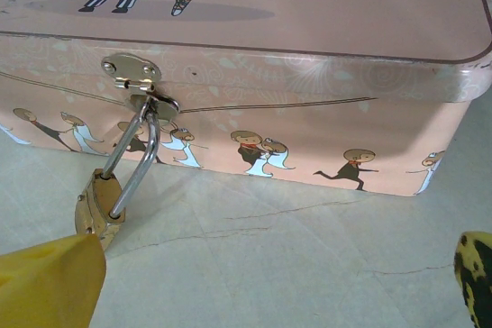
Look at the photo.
If you cut the picture in two and binned the half with the small brass padlock seen at (98, 208), which half, left or right, did you bin? -> left
Suppose a grasp at the current spot misses the small brass padlock seen at (98, 208). Seen from the camera, which side of the small brass padlock seen at (98, 208) did the empty grasp land on, right or left? -> right
